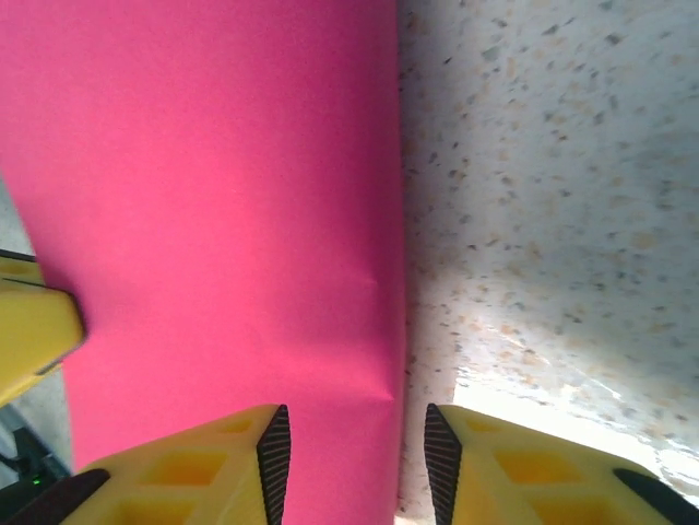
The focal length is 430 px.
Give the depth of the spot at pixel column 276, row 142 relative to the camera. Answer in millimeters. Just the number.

110

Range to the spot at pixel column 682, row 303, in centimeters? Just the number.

9.4

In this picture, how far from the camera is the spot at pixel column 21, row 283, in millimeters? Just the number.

119

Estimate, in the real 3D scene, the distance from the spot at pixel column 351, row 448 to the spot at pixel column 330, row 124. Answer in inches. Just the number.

3.8

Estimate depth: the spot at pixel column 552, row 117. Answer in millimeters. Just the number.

104

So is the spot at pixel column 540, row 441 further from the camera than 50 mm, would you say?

yes

